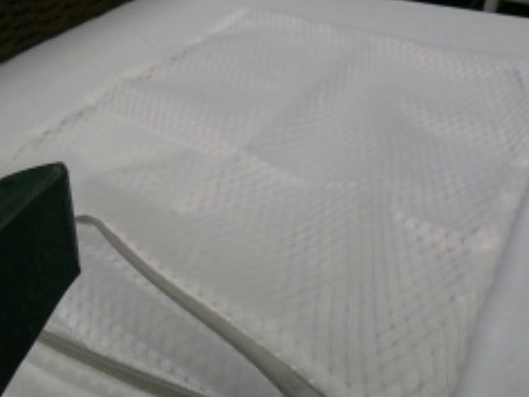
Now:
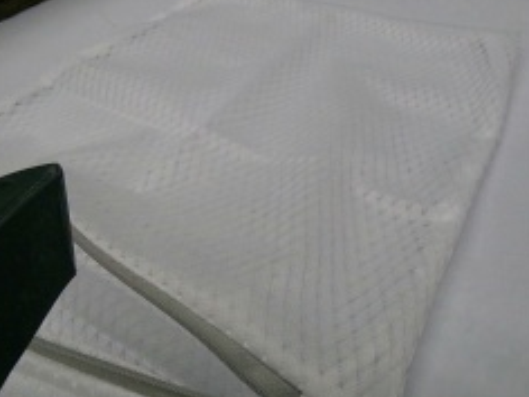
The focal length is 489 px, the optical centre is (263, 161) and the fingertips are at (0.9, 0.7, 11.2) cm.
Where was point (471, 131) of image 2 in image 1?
[507, 160]
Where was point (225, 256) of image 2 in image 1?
[270, 279]
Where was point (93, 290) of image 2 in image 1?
[141, 307]
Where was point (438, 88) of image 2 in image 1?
[473, 115]
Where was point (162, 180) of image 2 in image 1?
[205, 201]
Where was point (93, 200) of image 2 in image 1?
[140, 219]
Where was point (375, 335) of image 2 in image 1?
[418, 361]
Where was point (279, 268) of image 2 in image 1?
[323, 292]
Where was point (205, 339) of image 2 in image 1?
[254, 360]
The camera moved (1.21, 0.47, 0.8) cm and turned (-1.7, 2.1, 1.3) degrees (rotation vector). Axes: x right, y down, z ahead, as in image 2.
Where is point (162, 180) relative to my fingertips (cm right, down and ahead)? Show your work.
In image 1: (205, 201)
Lens distortion: small
With the camera's turn undone = (205, 201) rotated by (1.7, -2.1, -1.3) degrees = (188, 188)
Disparity in x = 188 - 162 = 26 px
Pixels from centre = 188 - 263 = -75 px
Depth = (focal length * move right - pixels from centre * move ahead) / disparity = (489 * 1.21 - (-75) * 0.8) / 26 = (591.69 - (-60)) / 26 = 651.69 / 26 = 25.1 cm
Right of the camera = (x - centre x) * depth / focal length = (162 - 263) * 25.1 / 489 = -5.2 cm
Down from the camera = (y - centre y) * depth / focal length = (180 - 161) * 25.1 / 489 = 1.0 cm
From the fingertips = (right, down, depth) - fingertips = (-5.2, 1.0, 25.1) - (0.9, 0.7, 11.2) = (-6.1, 0.3, 13.9) cm
If I closed now, would that point be between the fingertips? no
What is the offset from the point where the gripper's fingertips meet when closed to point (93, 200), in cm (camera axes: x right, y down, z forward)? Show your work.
In image 1: (140, 219)
Lens distortion: small
With the camera's turn undone = (140, 219) rotated by (1.7, -2.1, -1.3) degrees = (122, 208)
Disparity in x = 122 - 93 = 29 px
Pixels from centre = 122 - 263 = -141 px
Depth = (focal length * move right - pixels from centre * move ahead) / disparity = (489 * 1.21 - (-141) * 0.8) / 29 = (591.69 - (-112.8)) / 29 = 704.49 / 29 = 24.3 cm
Right of the camera = (x - centre x) * depth / focal length = (93 - 263) * 24.3 / 489 = -8.4 cm
Down from the camera = (y - centre y) * depth / focal length = (200 - 161) * 24.3 / 489 = 1.9 cm
From the fingertips = (right, down, depth) - fingertips = (-8.4, 1.9, 24.3) - (0.9, 0.7, 11.2) = (-9.3, 1.2, 13.1) cm
If I closed now, would that point be between the fingertips? no
